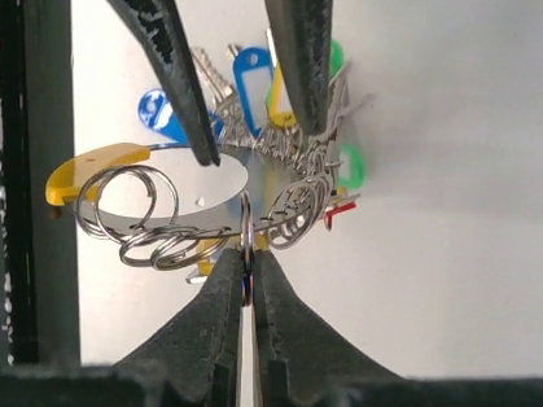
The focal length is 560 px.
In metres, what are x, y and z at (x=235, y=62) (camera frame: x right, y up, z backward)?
(-0.019, 0.074, -0.291)

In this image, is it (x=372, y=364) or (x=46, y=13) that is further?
(x=46, y=13)

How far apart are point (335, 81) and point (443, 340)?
15.6cm

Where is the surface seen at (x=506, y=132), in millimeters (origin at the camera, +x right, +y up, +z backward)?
(122, 37, -293)

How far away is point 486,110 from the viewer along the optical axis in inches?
11.49

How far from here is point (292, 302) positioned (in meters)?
0.104

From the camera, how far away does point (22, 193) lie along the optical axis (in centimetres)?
31.9

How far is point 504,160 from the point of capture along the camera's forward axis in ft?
0.971

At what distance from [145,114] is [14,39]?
87mm

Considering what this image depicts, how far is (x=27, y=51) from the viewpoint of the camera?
1.016 feet

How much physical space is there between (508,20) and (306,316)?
245 mm

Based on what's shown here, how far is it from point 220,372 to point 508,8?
272 millimetres

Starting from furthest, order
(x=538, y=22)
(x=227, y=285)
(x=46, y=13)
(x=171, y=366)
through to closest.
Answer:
(x=46, y=13), (x=538, y=22), (x=227, y=285), (x=171, y=366)

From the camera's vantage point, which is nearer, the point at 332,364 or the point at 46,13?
the point at 332,364

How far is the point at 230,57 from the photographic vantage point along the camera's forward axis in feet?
0.955

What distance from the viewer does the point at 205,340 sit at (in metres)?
0.085

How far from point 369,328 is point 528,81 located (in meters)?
0.156

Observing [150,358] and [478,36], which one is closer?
[150,358]

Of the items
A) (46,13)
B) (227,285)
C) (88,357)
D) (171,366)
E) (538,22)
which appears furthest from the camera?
(88,357)

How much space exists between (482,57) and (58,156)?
23.8 cm

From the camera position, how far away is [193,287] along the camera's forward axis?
0.317m

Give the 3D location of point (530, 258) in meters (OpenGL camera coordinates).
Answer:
(0.140, -0.030, -0.305)

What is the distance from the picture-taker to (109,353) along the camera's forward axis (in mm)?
327
